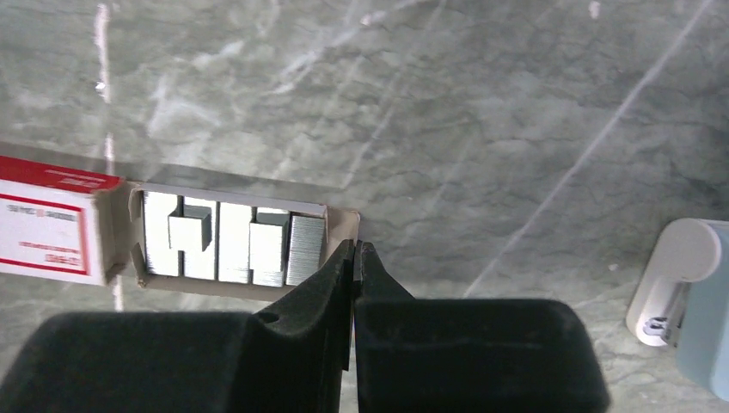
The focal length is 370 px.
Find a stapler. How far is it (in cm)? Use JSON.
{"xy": [676, 317], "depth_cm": 15.8}
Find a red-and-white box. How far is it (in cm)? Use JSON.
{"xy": [64, 212], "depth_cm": 12.4}
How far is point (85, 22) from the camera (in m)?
0.119
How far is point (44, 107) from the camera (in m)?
0.127
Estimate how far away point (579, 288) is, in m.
0.170
